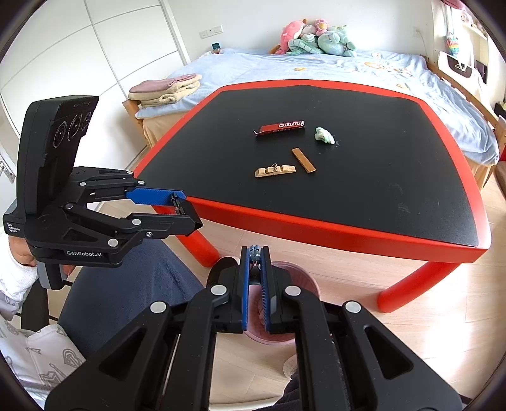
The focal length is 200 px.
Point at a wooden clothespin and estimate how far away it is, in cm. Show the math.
Location: (274, 168)
Edges: (255, 172), (294, 166)
Span in pixels = √((294 − 255)² + (172 − 166)²) = 39 px
Physical span ≈ 5.8 cm
Distance = focal length × physical span / span in pixels = 200 × 5.8 / 39 = 29.7 cm
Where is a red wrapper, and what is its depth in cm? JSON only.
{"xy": [296, 124], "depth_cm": 33.0}
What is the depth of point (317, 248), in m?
0.669
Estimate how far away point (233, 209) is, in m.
0.257
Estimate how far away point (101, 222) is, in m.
0.103
